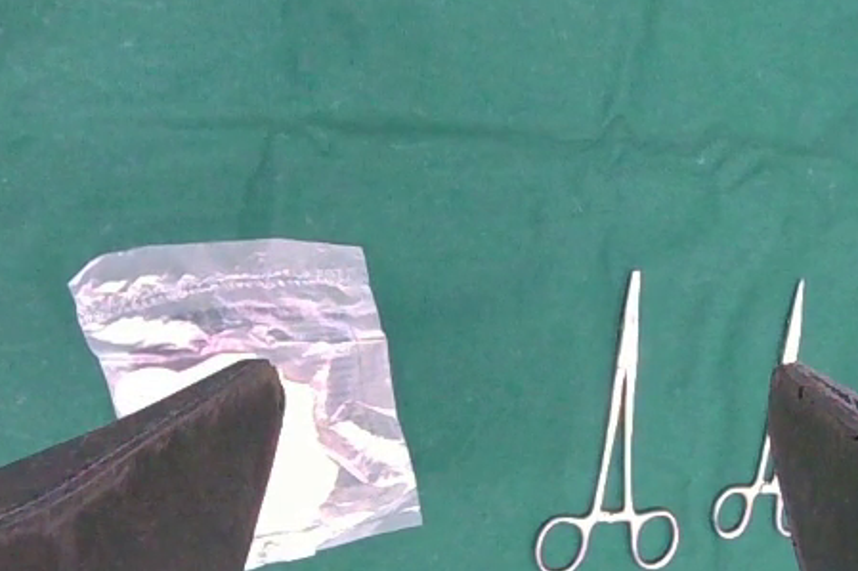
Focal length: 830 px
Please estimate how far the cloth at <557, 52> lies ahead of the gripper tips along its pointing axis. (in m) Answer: Around 0.201 m to go.
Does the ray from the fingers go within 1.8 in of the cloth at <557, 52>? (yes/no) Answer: no
